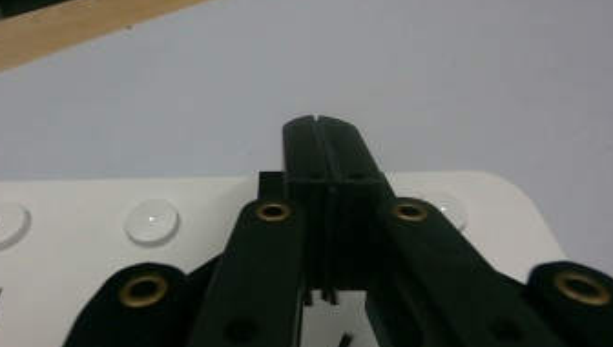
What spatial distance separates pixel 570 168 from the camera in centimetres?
18.4

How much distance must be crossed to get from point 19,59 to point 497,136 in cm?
28.3

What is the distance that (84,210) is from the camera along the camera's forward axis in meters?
0.11

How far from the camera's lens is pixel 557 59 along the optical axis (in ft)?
0.80

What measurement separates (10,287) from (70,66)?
152 millimetres

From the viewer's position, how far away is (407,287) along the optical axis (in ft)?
0.21

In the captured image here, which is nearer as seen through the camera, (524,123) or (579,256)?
(579,256)

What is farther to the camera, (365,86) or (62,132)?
(365,86)

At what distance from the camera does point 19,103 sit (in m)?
0.19

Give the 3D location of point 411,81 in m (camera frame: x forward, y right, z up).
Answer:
(0.221, 0.058, 0.051)

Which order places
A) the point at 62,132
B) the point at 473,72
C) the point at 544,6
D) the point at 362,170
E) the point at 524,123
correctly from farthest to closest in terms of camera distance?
the point at 544,6 > the point at 473,72 > the point at 524,123 > the point at 62,132 > the point at 362,170

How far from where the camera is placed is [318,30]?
25.0 centimetres

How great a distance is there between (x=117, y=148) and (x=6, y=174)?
0.149 feet

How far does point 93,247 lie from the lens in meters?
0.10

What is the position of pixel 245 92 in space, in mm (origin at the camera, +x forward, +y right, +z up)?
(207, -32, 43)

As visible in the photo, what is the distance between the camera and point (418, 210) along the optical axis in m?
0.08

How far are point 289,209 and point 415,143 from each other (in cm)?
12.7

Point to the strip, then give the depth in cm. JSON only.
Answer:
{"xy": [68, 252], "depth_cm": 10.4}
